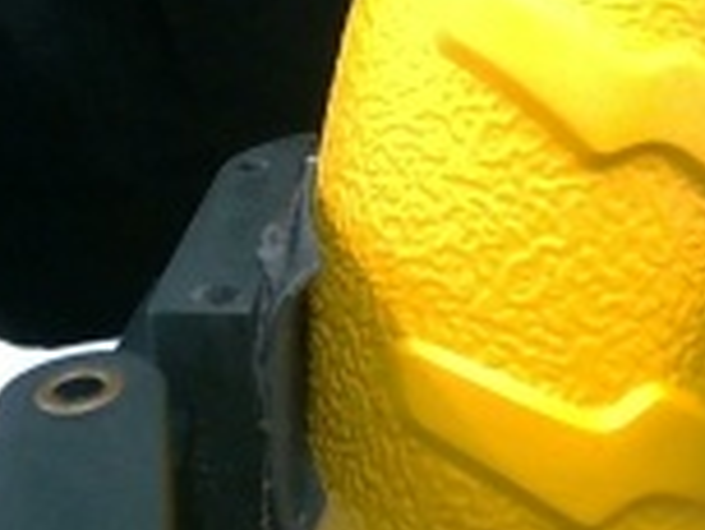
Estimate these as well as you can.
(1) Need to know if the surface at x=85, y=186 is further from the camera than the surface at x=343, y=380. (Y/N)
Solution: Y
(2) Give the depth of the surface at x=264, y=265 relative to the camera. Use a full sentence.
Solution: Along the camera's viewing axis, the surface at x=264, y=265 is 0.081 meters out.
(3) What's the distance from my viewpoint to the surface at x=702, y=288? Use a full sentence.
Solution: The camera's distance to the surface at x=702, y=288 comes out to 0.079 meters.
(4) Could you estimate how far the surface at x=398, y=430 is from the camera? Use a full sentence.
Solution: Relative to the camera, the surface at x=398, y=430 sits at a depth of 0.082 meters.
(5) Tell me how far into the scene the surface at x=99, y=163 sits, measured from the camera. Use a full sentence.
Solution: Looking through the camera, the surface at x=99, y=163 is about 1.316 meters away.
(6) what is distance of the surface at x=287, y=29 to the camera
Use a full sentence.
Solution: The surface at x=287, y=29 appears at a camera distance of 1.209 meters.
